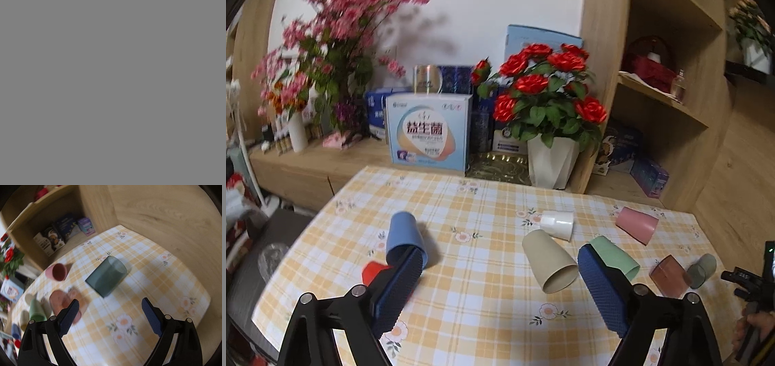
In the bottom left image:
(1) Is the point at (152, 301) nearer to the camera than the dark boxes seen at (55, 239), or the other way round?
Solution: The point at (152, 301)
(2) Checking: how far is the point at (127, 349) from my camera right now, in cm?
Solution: 13.8cm
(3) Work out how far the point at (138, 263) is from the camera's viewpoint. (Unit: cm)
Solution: 25.9cm
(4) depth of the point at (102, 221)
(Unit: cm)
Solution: 39.6cm
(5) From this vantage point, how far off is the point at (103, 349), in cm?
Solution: 15.0cm
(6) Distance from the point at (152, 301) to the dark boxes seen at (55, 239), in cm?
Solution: 67.8cm
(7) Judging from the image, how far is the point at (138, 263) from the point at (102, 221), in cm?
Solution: 32.5cm
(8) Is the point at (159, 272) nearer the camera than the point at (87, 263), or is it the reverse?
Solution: The point at (159, 272)
